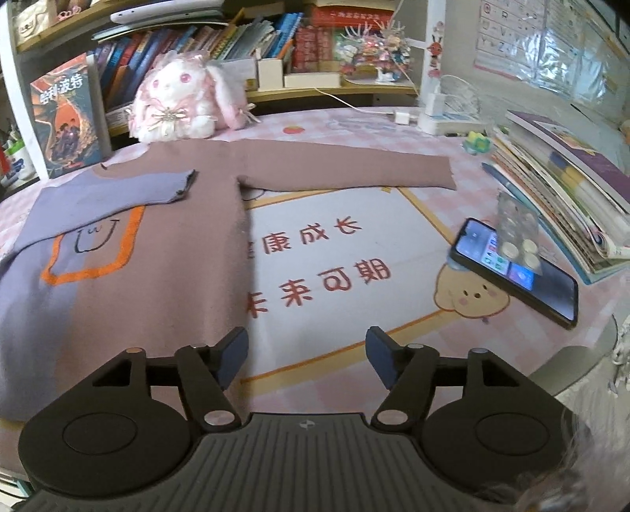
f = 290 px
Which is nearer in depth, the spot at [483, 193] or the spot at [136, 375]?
The spot at [136, 375].
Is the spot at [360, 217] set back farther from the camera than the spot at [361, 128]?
No.
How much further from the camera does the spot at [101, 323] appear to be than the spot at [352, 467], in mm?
166 mm.
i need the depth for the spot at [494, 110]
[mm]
702 mm.
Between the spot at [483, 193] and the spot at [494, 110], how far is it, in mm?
643 mm.
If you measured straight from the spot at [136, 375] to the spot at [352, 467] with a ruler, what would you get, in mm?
62 mm.
